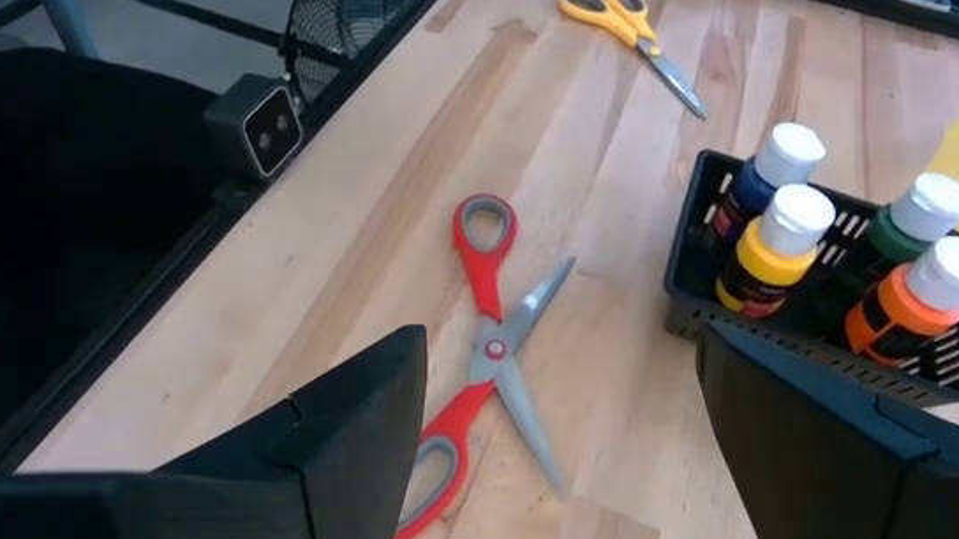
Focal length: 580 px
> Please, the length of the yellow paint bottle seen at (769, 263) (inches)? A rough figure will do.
3 in or so.
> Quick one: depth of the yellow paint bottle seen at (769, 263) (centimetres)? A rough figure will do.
Maybe 26 cm.
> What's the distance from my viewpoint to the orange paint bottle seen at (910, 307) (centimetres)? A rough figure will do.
Close to 25 cm.
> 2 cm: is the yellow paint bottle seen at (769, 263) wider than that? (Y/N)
Y
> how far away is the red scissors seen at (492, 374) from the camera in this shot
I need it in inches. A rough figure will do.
Close to 11 in.
